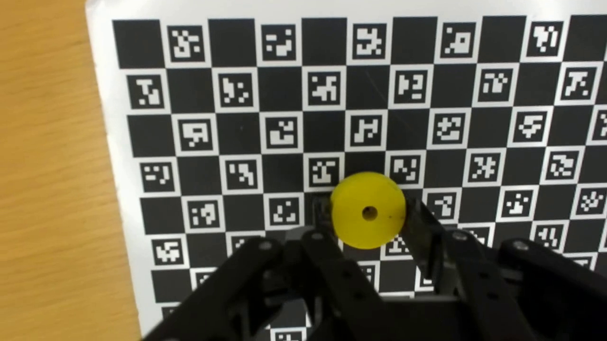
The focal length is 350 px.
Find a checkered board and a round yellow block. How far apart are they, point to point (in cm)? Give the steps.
Checkered board: pixel (271, 97), depth ~ 15.8 cm
Round yellow block: pixel (367, 198), depth ~ 15.8 cm
Offset across the image ~ 6.3 cm
Depth offset = 15.8 - 15.8 = 0.0 cm
Distance = sqrt(offset across the image**2 + depth offset**2) = sqrt(6.3**2 + 0.0**2) = 6.3 cm
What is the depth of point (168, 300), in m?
0.186
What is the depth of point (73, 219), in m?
0.180
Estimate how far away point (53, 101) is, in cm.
16.6
